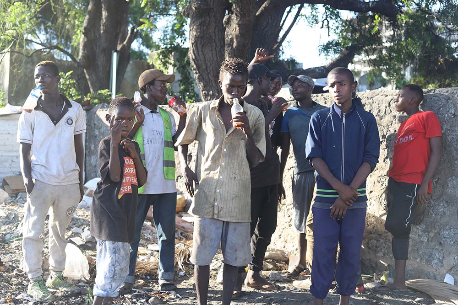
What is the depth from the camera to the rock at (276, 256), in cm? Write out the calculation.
Opposite edges: (265, 254), (288, 257)
True span across the view ≈ 25.1 cm
Span in the image = sqrt((288 - 265)^2 + (257 - 254)^2) = 23 px
Focal length ≈ 490 px
Depth = focal length * true span / span in the image = 490 * 25.1 / 23 = 534.7 cm
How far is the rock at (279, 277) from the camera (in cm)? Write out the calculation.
Opposite edges: (269, 276), (287, 278)
True span across the view ≈ 17.7 cm
Span in the image = sqrt((287 - 269)^2 + (278 - 276)^2) = 18 px
Depth = focal length * true span / span in the image = 490 * 17.7 / 18 = 481.8 cm
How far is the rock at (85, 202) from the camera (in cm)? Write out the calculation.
Opposite edges: (85, 194), (81, 208)
True span across the view ≈ 20.4 cm
Span in the image = sqrt((85 - 81)^2 + (208 - 194)^2) = 15 px
Depth = focal length * true span / span in the image = 490 * 20.4 / 15 = 666.4 cm
